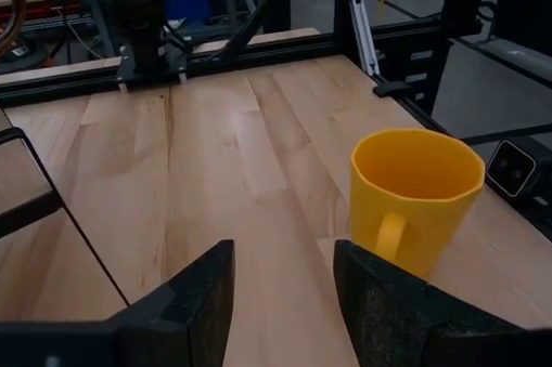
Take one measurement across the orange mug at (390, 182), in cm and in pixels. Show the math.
Physical size ~ 8.2 cm
Edge pixels: (351, 161), (461, 221)
Size in the image = sqrt((461 - 351)**2 + (221 - 161)**2) = 125 px
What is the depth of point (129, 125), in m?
0.524
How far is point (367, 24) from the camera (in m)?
0.599
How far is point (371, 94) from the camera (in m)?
0.534
